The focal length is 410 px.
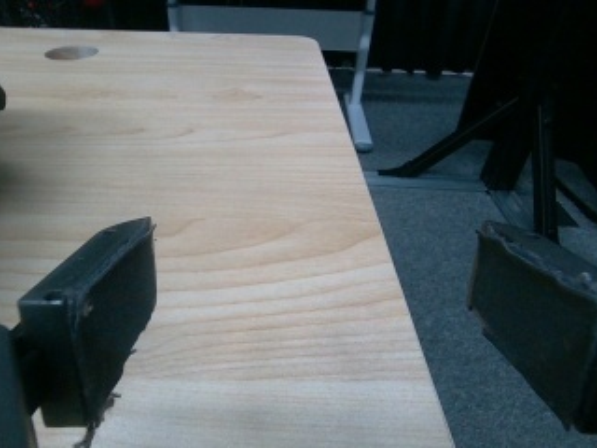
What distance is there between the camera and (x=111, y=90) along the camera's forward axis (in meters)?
0.321

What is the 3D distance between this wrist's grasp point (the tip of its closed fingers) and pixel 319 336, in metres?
0.053

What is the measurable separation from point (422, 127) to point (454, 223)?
0.634 m

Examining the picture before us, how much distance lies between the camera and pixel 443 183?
4.472 ft

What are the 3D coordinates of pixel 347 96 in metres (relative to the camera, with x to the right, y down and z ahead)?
(0.220, -0.577, 1.846)

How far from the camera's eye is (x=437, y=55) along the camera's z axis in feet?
6.966

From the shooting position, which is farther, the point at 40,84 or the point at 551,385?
the point at 40,84

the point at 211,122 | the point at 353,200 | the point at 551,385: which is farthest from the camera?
the point at 211,122

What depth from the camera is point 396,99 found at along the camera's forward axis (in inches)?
76.00

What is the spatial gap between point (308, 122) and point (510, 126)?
3.785ft

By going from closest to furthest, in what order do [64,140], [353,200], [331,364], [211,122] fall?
[331,364]
[353,200]
[64,140]
[211,122]

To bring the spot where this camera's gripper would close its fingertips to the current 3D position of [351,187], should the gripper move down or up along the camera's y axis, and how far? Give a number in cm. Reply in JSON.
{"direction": "up", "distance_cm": 2.7}

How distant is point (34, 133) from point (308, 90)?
8.22 inches

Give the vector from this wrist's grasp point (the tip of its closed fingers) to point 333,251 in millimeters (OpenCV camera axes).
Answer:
(14, 6, 76)

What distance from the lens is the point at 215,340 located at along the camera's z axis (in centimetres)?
14.6

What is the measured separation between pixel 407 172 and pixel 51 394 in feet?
4.521

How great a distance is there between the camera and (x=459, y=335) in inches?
35.24

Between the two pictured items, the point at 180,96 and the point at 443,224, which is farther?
the point at 443,224

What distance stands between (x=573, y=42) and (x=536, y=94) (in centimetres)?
14.1

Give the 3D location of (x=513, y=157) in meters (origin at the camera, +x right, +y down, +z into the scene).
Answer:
(0.658, -0.203, 1.283)

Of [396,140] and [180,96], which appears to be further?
[396,140]

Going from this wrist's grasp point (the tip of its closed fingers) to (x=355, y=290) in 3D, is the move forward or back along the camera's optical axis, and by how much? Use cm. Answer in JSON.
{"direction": "forward", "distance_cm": 5.9}

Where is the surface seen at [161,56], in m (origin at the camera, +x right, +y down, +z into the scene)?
(-0.136, -0.165, 0.392)

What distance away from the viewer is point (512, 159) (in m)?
1.286

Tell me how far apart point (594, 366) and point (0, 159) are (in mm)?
284

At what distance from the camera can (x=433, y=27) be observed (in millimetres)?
2033

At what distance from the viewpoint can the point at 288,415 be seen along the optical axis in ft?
0.418
